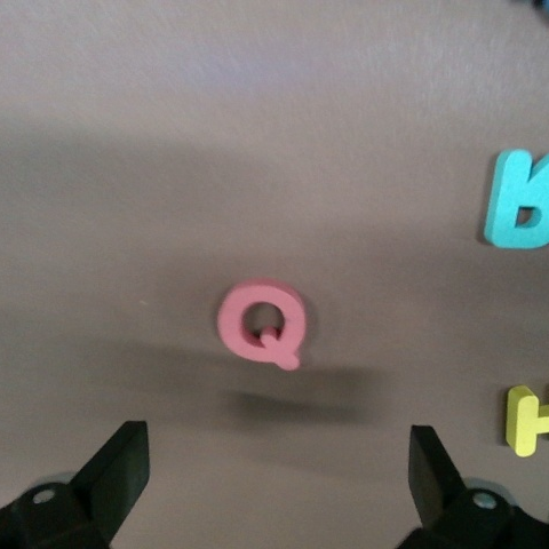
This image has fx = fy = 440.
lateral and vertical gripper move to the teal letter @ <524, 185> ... Right: 8.5 cm / up: 9.5 cm
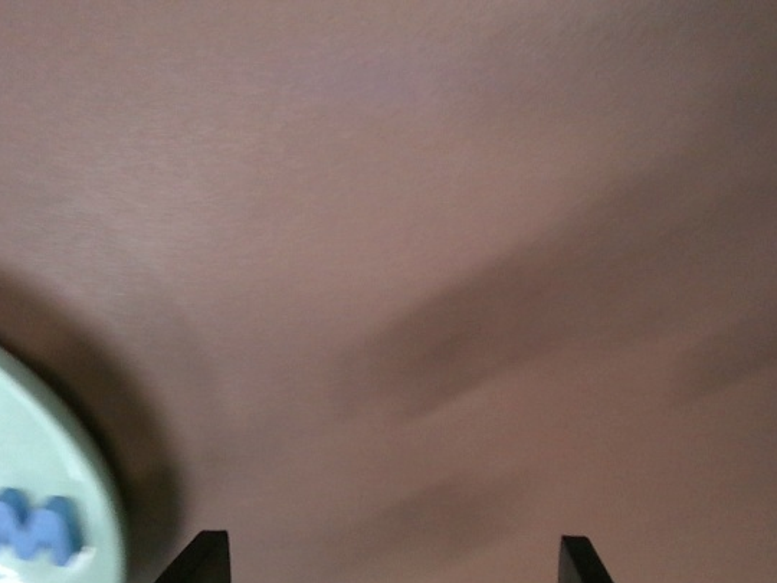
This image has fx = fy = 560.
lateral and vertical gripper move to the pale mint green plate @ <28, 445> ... Left: 15.3 cm / up: 1.9 cm
